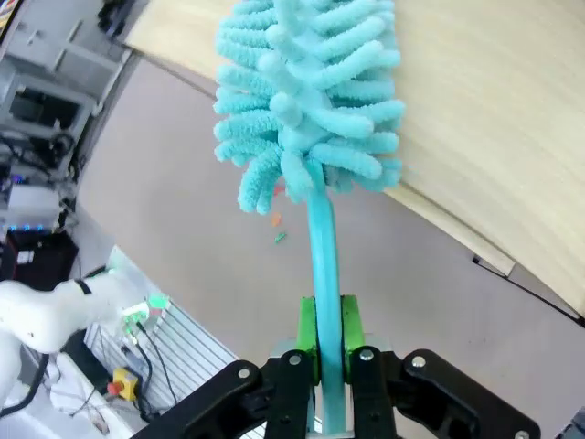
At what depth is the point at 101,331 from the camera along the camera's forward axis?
2.847 feet

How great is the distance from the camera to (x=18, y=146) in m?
1.526

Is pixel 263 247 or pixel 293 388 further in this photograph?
pixel 263 247

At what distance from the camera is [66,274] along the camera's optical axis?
1.834 metres

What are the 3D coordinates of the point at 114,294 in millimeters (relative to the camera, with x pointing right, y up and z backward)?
(-404, -158, -706)

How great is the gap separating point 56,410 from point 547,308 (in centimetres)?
114.7

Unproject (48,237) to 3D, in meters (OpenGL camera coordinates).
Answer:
(-1.483, -0.058, -1.719)

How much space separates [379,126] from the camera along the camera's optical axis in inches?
4.73

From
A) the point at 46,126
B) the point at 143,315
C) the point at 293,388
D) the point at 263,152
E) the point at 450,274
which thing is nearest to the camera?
the point at 293,388

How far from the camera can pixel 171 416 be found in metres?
0.081

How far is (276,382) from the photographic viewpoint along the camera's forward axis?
0.097 metres

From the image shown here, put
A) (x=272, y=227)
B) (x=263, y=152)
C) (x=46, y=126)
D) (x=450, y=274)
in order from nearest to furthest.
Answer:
(x=263, y=152), (x=450, y=274), (x=272, y=227), (x=46, y=126)

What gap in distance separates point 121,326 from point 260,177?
778mm

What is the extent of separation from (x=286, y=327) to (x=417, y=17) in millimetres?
485

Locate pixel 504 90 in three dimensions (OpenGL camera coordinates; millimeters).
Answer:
(118, 74, -141)

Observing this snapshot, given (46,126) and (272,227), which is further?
(46,126)

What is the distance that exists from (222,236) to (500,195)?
1.583 ft

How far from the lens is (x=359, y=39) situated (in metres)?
0.111

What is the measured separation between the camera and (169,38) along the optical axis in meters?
0.207

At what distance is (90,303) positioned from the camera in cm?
63.0

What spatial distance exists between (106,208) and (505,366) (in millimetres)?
840

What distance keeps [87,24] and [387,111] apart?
9.313 feet
